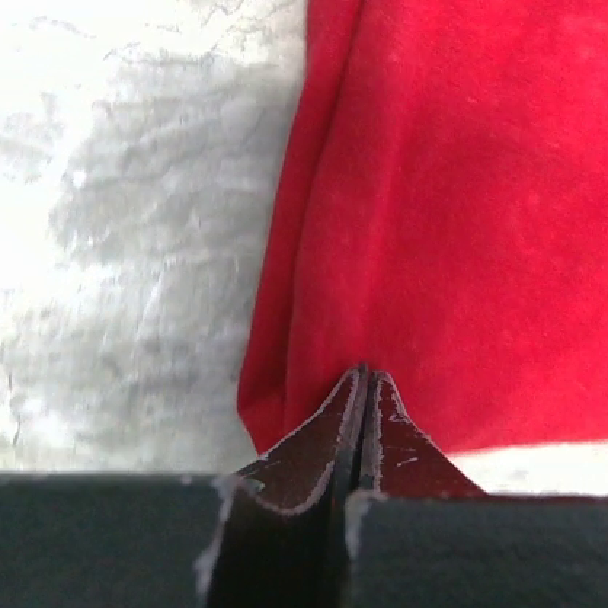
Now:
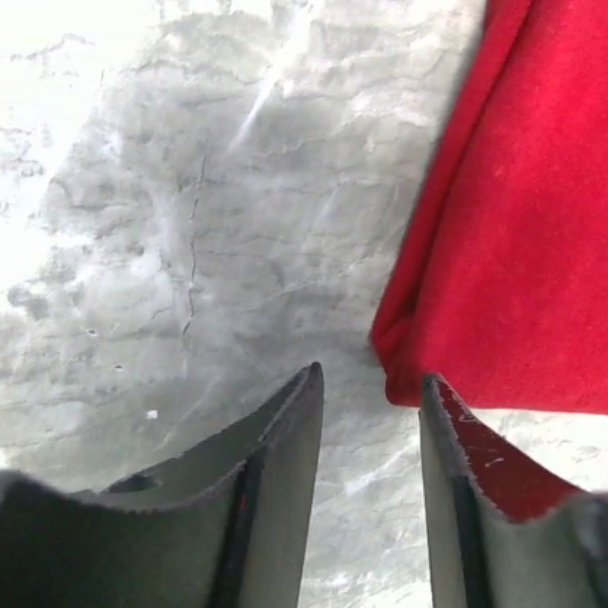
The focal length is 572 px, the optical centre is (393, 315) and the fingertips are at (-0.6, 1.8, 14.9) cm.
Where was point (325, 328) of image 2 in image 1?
[181, 411]
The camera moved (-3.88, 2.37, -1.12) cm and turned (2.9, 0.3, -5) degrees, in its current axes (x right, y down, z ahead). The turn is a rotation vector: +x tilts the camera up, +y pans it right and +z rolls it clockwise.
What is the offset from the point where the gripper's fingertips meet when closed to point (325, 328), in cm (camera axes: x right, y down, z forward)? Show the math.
Same point in image 1: (181, 411)
Lens distortion: small
With the camera's turn undone = (181, 411) rotated by (-2.9, -0.3, 5) degrees = (167, 422)
Parallax in x = 167 − 325 = -158 px
Pixels from centre = 167 − 393 = -226 px
Depth = (focal length × move right − pixels from centre × move ahead) ÷ parallax = (572 × (-3.88) − (-226) × (-1.12)) ÷ (-158) = (-2219.36 − 253.12) ÷ (-158) = -2472.48 ÷ (-158) = 15.6 cm
Right of the camera = (x − centre x) × depth ÷ focal length = (325 − 393) × 15.6 ÷ 572 = -1.9 cm
Down from the camera = (y − centre y) × depth ÷ focal length = (328 − 315) × 15.6 ÷ 572 = 0.4 cm
From the fingertips = (right, down, depth) − fingertips = (-1.9, 0.4, 15.6) − (-0.6, 1.8, 14.9) = (-1.3, -1.4, 0.7) cm
Between the fingers? maybe
